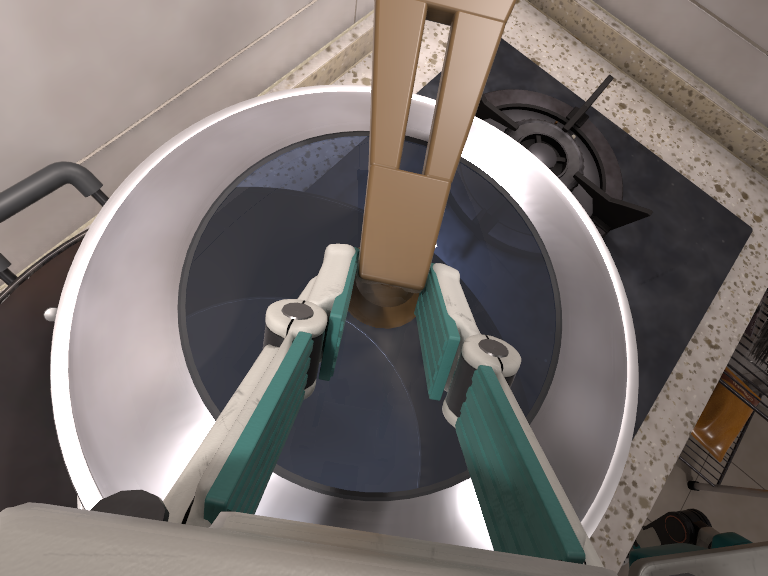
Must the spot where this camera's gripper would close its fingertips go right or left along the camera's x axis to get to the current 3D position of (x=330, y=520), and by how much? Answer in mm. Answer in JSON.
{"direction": "left", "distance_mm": 23}

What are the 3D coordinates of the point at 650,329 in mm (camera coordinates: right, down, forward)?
(290, 45, 492)

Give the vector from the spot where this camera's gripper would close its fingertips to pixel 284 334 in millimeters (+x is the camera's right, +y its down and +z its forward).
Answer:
(-28, 7, -54)

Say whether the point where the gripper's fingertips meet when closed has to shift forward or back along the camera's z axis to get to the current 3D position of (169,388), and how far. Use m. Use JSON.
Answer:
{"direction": "forward", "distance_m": 0.019}

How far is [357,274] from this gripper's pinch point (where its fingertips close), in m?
0.015

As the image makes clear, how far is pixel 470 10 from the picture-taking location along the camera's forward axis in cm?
19.6

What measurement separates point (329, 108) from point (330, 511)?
20.6cm

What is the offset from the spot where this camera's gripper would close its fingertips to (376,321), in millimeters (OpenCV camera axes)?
(-5, 10, 24)

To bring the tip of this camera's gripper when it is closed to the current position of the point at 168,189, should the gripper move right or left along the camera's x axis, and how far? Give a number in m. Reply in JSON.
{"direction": "left", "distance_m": 0.111}

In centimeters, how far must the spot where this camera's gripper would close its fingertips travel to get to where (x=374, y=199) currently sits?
4.0

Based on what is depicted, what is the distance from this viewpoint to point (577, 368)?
0.727 ft

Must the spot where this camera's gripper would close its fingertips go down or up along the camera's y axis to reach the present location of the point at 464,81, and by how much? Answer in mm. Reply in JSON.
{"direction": "up", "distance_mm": 92}

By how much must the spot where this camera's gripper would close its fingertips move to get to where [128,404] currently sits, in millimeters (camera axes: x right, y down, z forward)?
(-111, 45, 22)

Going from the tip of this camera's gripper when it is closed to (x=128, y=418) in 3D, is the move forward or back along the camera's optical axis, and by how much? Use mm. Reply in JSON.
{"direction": "forward", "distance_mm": 21}

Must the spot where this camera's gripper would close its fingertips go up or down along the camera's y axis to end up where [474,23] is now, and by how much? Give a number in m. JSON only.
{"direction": "up", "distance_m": 0.119}

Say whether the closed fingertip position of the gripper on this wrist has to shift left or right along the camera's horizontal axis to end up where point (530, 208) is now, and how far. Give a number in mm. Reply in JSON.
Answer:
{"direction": "right", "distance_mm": 78}

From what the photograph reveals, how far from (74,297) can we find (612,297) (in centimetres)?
29.2

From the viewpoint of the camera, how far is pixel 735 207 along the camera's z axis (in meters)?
0.575

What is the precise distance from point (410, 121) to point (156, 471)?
21.5 cm

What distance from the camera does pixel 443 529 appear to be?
0.624 ft
